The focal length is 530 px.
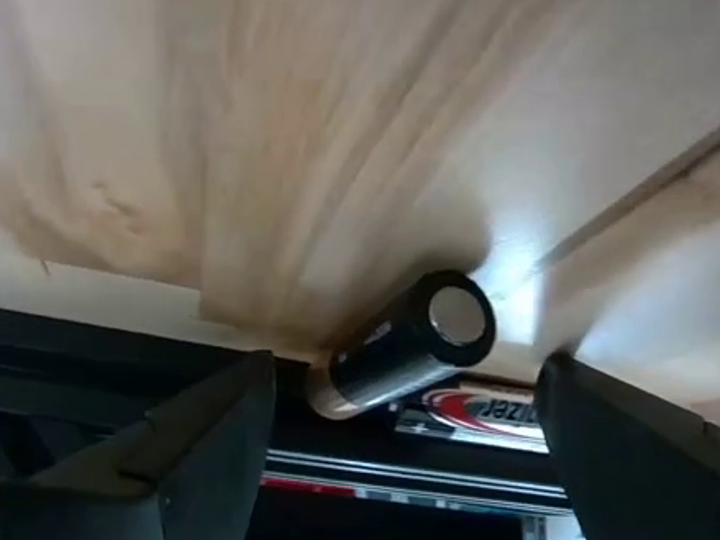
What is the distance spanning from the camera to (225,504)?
77 mm

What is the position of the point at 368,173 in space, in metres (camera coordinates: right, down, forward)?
(0.001, -0.010, 0.058)

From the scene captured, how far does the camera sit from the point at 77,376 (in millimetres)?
110

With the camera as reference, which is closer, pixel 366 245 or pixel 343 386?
pixel 366 245

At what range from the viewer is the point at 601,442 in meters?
0.078

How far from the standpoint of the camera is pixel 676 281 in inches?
2.80

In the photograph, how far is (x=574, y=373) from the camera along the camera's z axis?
8.7 centimetres

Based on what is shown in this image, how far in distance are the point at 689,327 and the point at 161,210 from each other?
8.2 centimetres

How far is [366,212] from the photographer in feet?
0.214

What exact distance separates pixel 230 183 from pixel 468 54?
33 mm

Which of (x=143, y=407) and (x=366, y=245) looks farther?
(x=143, y=407)

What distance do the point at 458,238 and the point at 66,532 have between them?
5.1cm

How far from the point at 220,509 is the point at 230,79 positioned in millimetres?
59

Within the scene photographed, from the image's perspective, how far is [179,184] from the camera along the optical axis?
2.52 inches

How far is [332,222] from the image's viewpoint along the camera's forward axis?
68 mm

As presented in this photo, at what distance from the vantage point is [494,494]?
136 mm

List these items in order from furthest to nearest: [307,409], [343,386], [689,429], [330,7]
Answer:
[307,409] → [343,386] → [689,429] → [330,7]

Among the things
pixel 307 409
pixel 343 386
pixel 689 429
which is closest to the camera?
pixel 689 429

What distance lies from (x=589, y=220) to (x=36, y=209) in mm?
72

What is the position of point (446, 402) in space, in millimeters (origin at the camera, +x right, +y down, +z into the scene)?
(18, 28, 110)

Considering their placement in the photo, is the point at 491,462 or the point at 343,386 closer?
the point at 343,386

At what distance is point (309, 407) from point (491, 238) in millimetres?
67

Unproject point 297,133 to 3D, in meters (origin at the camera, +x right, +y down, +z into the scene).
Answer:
(-0.006, -0.014, 0.053)
